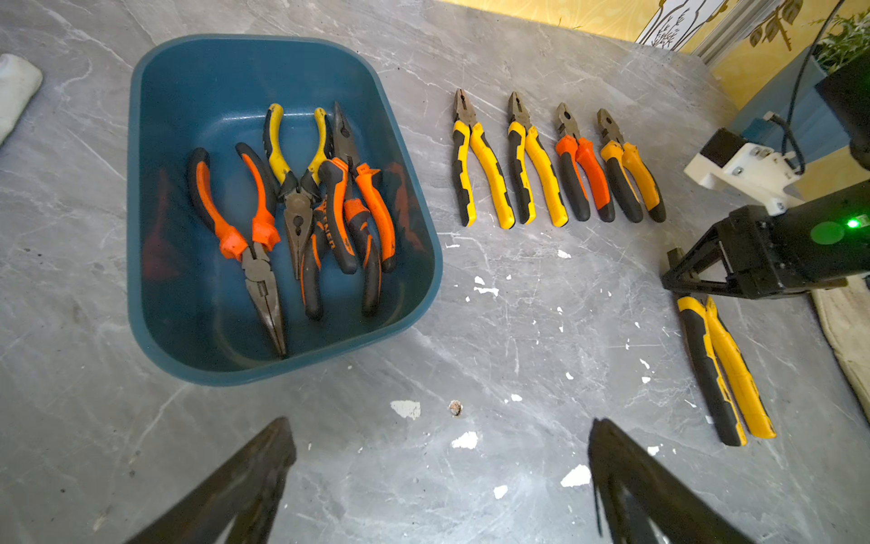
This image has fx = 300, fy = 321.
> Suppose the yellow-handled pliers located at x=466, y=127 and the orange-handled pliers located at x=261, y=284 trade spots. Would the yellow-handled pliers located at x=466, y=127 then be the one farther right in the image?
no
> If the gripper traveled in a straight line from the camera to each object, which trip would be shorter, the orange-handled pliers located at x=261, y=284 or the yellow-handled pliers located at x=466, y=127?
the orange-handled pliers
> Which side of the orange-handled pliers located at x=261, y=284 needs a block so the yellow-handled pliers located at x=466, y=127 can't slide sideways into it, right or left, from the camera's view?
right
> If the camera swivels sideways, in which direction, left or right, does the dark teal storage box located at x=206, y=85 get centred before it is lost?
left
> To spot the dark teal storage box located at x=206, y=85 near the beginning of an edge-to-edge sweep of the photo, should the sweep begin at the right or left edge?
left
